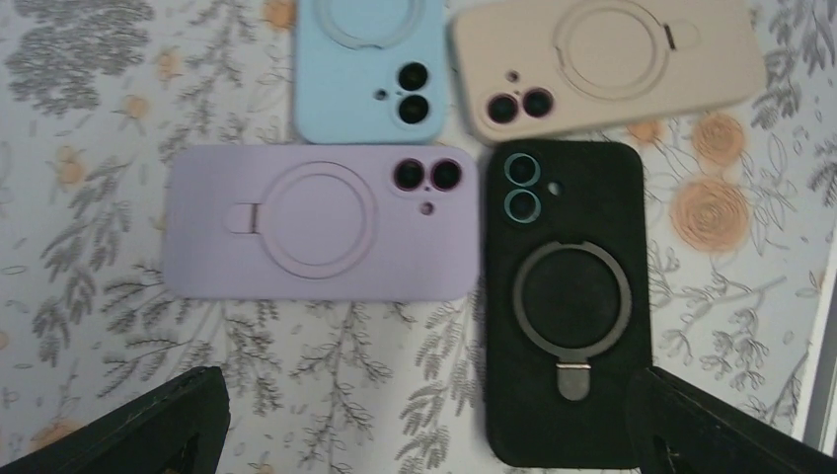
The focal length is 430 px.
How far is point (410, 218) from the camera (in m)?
0.204
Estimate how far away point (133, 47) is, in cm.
23.1
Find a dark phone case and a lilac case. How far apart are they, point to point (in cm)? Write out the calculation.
Dark phone case: pixel (550, 432), depth ≈ 18.8 cm
Lilac case: pixel (294, 224), depth ≈ 20.4 cm
Gap across the image ≈ 14.9 cm
Depth gap = 20.4 − 18.8 = 1.6 cm
Distance = √(gap across the image² + depth gap²) = √(14.9² + 1.6²) = 15.0 cm
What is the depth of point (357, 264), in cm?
20.1
